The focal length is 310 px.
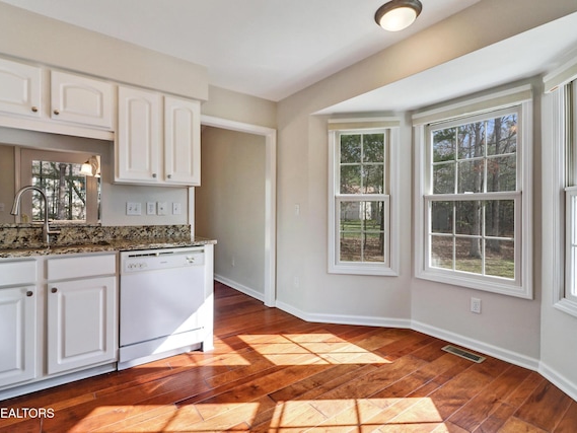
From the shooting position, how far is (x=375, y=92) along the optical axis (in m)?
2.61

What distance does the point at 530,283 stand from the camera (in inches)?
90.5

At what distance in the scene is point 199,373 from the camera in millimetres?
2202

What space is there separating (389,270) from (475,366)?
3.44 ft

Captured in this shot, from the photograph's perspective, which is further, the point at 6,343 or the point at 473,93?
the point at 473,93

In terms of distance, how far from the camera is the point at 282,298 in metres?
3.67

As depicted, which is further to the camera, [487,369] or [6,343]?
[487,369]

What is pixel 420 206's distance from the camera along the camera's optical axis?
298 centimetres

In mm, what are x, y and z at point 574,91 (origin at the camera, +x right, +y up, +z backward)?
(1865, 814, -2033)

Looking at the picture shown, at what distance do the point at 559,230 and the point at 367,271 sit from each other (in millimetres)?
1539

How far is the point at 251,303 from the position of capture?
3.89m

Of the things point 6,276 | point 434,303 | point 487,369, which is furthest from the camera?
point 434,303

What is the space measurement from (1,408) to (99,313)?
67 centimetres

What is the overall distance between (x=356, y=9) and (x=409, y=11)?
1.12ft

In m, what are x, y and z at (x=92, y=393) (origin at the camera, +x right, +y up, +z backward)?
(-1.23, -1.11, -1.94)

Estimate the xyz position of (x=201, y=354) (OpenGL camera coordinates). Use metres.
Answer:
(-0.71, -1.12, -2.51)

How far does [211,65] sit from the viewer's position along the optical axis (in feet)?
9.13

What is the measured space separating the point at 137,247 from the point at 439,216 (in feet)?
8.52

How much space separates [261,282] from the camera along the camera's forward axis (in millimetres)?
4092

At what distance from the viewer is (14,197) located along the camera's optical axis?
2196 millimetres

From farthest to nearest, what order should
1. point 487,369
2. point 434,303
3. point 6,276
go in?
1. point 434,303
2. point 487,369
3. point 6,276

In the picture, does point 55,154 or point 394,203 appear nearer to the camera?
point 55,154

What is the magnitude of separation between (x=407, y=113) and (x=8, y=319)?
3.49 m
